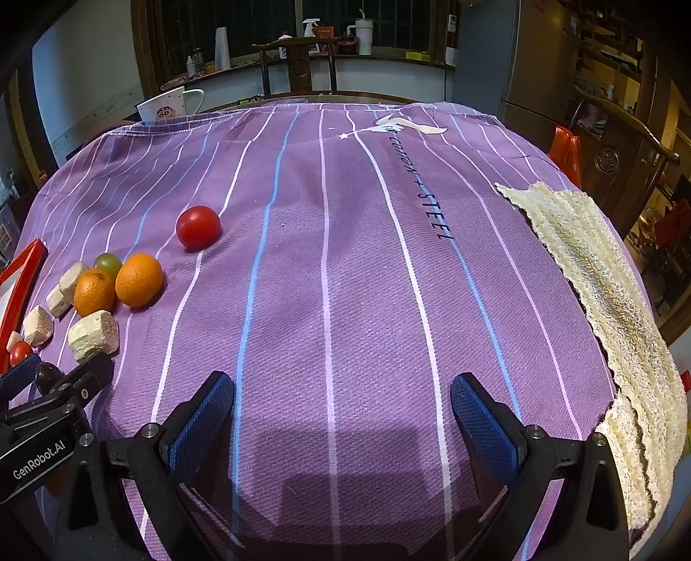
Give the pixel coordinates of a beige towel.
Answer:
(605, 281)

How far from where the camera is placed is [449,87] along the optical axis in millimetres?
1198

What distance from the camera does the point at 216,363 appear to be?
4.67 inches

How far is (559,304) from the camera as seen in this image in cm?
13.8

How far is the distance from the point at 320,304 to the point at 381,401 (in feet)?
0.191

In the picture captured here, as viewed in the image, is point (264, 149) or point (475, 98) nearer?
point (264, 149)

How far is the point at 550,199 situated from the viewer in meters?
0.193

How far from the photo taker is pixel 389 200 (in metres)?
0.180

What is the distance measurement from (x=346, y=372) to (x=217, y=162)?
0.848 ft

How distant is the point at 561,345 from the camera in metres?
0.121

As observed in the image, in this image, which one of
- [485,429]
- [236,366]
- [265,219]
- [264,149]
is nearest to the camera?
[485,429]

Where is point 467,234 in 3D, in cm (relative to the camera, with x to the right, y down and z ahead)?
(9.1, -4.6, 17.2)

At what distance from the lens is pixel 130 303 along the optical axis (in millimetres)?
124

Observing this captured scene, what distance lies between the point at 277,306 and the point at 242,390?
48 millimetres

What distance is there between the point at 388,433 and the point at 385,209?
5.53 inches

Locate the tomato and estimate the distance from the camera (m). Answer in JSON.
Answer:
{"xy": [199, 228], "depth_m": 0.150}

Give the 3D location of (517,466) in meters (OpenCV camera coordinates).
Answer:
(0.050, 0.048, 0.051)

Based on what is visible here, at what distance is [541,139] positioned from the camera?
1.069m

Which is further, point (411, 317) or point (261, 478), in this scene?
point (411, 317)
